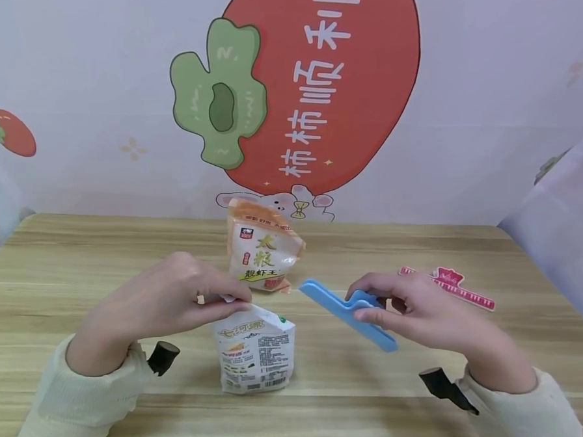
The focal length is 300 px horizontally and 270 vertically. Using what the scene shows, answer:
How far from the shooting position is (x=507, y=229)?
725 mm

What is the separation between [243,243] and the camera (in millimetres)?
449

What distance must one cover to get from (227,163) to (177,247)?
0.662ft

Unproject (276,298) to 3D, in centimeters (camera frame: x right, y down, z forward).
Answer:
(-2.5, 14.7, 50.4)

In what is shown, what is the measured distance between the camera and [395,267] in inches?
23.07

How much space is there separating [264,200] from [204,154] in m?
0.16

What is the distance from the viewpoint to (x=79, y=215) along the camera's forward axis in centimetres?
56.6

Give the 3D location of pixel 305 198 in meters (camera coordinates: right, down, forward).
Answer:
(0.025, -0.044, 0.603)

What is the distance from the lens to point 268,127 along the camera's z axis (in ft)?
1.57

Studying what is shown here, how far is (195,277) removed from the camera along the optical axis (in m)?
0.23

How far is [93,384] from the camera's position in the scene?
0.22 meters

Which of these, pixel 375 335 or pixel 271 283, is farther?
pixel 271 283

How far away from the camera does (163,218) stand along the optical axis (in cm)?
58.9

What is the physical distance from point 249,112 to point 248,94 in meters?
0.03

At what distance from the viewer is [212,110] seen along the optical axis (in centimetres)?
43.2

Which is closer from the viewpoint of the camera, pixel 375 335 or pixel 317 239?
pixel 375 335

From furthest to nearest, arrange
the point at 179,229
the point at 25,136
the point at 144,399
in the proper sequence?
the point at 179,229 → the point at 25,136 → the point at 144,399

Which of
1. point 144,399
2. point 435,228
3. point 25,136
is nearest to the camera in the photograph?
point 144,399

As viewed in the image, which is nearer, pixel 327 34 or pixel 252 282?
pixel 327 34

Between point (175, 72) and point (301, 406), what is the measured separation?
1.631ft

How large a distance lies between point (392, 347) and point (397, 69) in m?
0.39

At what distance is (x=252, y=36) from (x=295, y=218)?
1.223 ft

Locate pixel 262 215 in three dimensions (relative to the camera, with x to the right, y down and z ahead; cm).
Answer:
(-4.1, -0.4, 42.4)
